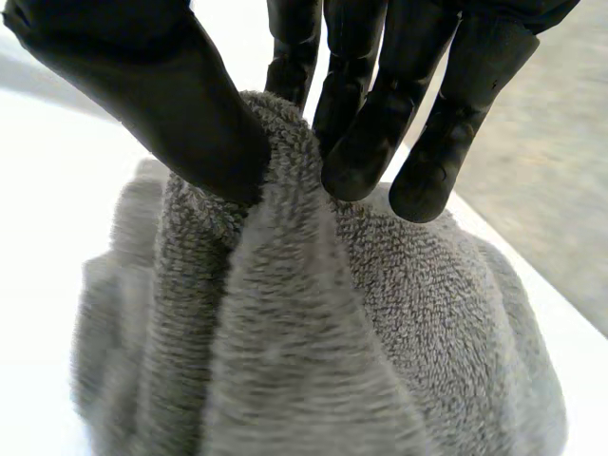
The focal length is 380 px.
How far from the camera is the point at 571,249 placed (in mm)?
550

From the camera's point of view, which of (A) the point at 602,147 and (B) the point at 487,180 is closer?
(A) the point at 602,147

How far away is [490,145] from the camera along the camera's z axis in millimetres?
651

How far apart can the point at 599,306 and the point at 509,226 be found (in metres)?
0.166

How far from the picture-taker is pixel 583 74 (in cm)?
55.0

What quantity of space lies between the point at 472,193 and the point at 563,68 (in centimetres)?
23.0

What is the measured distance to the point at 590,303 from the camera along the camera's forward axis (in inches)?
20.78

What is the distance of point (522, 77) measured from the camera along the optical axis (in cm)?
61.7

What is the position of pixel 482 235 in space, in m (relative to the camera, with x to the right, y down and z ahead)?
(0.290, 0.016, 0.595)

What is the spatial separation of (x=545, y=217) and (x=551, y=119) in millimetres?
154

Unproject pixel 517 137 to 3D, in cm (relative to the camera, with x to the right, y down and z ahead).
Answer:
(36.0, -14.6, 61.7)

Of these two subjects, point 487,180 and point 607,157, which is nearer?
point 607,157

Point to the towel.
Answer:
[314, 343]

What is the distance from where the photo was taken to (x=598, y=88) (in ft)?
1.758

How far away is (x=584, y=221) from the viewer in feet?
1.768

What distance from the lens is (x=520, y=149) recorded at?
0.614 meters

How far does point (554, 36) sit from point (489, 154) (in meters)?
0.198
